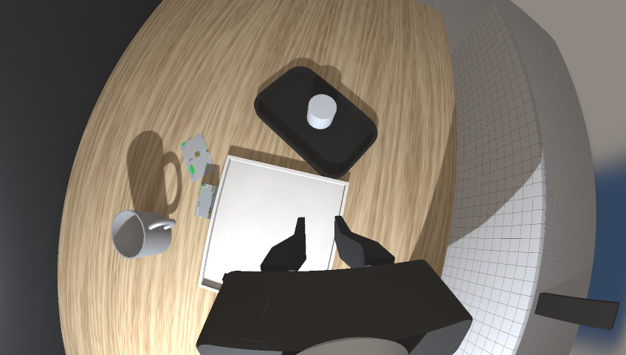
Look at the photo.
Is the separation between the card located at (197, 157) and the camera under 0.3 m?
(A) Yes
(B) No
Answer: (B) No
Under 0.65 m from the camera, the mug located at (133, 234)?
(A) Yes
(B) No
Answer: (A) Yes
How far into the scene is the cylinder located at (321, 111), counting from the camera?
(A) 0.40 m
(B) 0.08 m
(C) 0.24 m
(D) 0.14 m
Answer: (A) 0.40 m
Which object lies further away from the lens, the box located at (206, 200) or the tray located at (308, 140)?
(A) the tray
(B) the box
Answer: (A) the tray
In the actual world, the spot at (254, 199) is how far from the card located at (197, 157)?
(A) 0.07 m
(B) 0.03 m
(C) 0.14 m
Answer: (C) 0.14 m
I'm trying to tell which is farther from the camera, the spot at (376, 299) or the spot at (360, 66).
(A) the spot at (360, 66)
(B) the spot at (376, 299)
Answer: (A) the spot at (360, 66)
How far does the spot at (490, 123) lie from the point of view of this shot?
(A) 0.51 m
(B) 1.09 m
(C) 2.31 m
Answer: (A) 0.51 m
